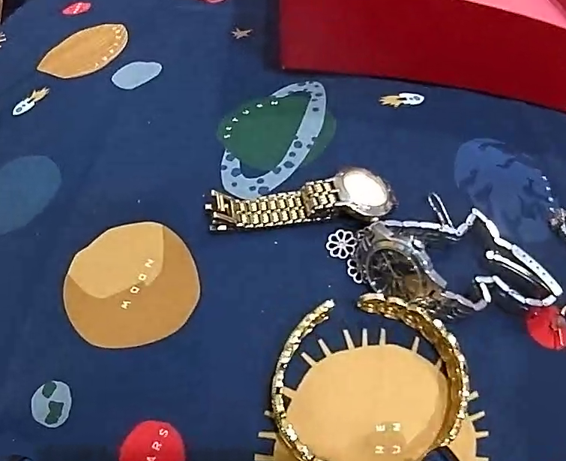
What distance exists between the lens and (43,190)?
0.547 ft

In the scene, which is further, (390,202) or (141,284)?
(390,202)

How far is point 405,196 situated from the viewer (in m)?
0.169

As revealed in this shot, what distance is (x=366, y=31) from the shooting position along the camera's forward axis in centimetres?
18.8

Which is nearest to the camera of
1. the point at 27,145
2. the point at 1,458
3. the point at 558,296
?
the point at 1,458

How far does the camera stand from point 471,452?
0.382ft

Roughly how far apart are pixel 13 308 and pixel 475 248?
0.539 feet

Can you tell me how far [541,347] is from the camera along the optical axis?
137 millimetres

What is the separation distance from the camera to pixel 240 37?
231 millimetres

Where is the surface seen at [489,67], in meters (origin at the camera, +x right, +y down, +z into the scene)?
(0.098, -0.080, 0.196)

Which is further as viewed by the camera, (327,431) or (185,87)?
(185,87)

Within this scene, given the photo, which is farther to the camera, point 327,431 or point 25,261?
point 25,261

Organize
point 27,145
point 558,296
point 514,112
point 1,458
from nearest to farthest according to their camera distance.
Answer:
1. point 1,458
2. point 558,296
3. point 27,145
4. point 514,112

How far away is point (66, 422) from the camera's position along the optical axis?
115 mm

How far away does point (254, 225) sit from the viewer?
0.157 metres

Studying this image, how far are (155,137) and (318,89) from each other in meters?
0.075

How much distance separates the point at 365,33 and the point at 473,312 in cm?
12.4

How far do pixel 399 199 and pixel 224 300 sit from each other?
0.247 ft

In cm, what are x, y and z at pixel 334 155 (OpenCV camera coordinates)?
(2.0, -3.0, 17.9)

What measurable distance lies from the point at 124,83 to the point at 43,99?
0.043 metres

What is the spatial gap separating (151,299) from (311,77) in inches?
5.05

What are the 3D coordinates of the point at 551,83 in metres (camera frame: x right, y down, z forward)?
(0.135, -0.079, 0.196)

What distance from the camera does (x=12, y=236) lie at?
15.3cm
